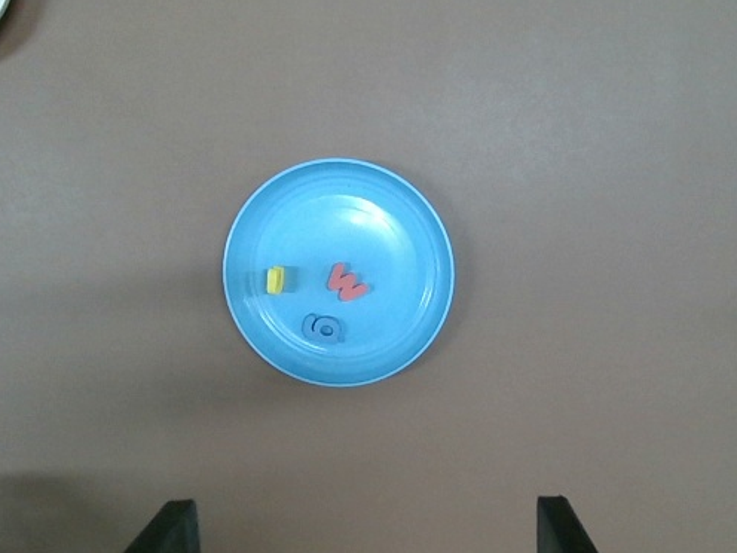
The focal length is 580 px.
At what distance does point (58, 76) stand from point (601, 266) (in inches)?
19.62

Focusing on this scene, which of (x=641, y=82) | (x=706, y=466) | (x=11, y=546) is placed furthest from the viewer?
(x=11, y=546)

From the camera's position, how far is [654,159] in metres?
0.489

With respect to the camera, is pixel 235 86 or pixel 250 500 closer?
pixel 235 86

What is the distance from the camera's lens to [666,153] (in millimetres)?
487

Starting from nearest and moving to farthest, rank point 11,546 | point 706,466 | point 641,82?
1. point 641,82
2. point 706,466
3. point 11,546

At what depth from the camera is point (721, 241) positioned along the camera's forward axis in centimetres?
49.4

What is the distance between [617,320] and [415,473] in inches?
9.34

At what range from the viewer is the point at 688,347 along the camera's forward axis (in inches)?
20.04

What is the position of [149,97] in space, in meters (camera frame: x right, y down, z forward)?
(-0.186, -0.153, 0.508)

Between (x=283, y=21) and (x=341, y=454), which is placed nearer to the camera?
(x=283, y=21)

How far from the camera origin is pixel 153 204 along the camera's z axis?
520 millimetres

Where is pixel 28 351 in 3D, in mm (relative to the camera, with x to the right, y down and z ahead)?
(-312, 70, 546)

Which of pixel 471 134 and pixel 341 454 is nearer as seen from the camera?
pixel 471 134

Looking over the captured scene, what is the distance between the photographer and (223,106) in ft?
1.658

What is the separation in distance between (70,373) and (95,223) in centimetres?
14.3

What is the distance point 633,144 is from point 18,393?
1.982 feet

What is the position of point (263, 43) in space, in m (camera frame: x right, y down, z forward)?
(-0.087, -0.196, 0.496)

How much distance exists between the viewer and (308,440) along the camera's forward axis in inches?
21.37

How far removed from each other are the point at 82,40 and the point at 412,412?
0.431m

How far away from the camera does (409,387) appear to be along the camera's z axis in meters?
0.530

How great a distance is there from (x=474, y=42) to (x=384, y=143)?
11.3 cm

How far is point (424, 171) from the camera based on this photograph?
1.647ft
